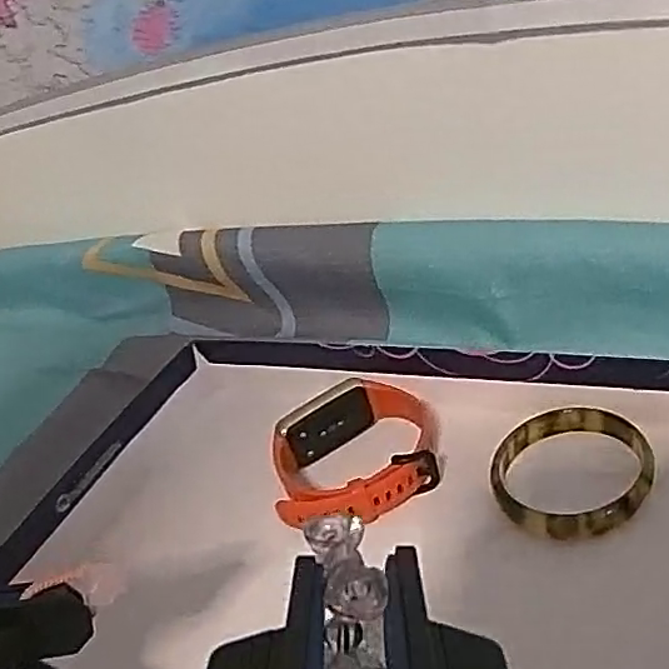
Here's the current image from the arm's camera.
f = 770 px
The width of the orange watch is 2.6 inches.
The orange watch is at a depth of 12.9 inches.
